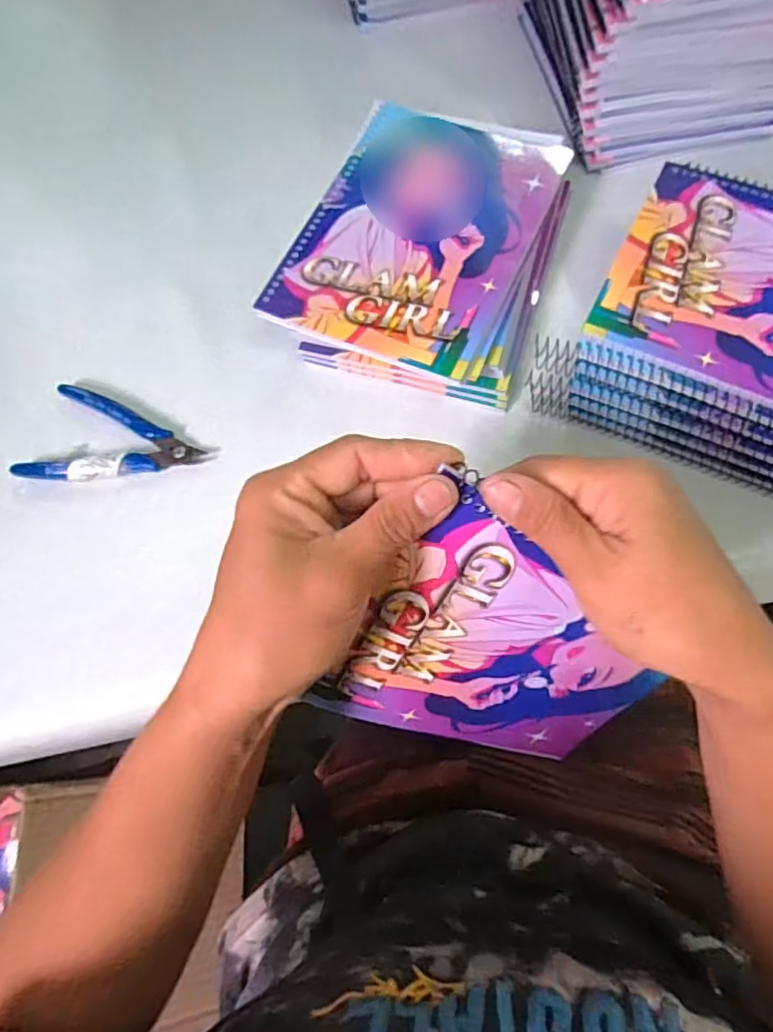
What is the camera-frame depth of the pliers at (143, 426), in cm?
39.4
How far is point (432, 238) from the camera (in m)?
0.394
